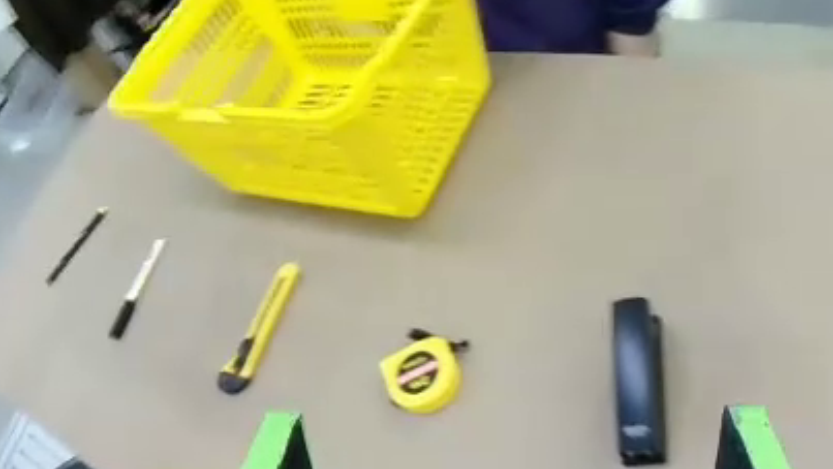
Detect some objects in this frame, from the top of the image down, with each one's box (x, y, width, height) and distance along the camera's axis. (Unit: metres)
yellow utility knife: [217, 262, 83, 133]; 0.670 m
black stapler: [612, 298, 56, 169]; 0.520 m
yellow tape measure: [380, 329, 89, 84]; 0.599 m

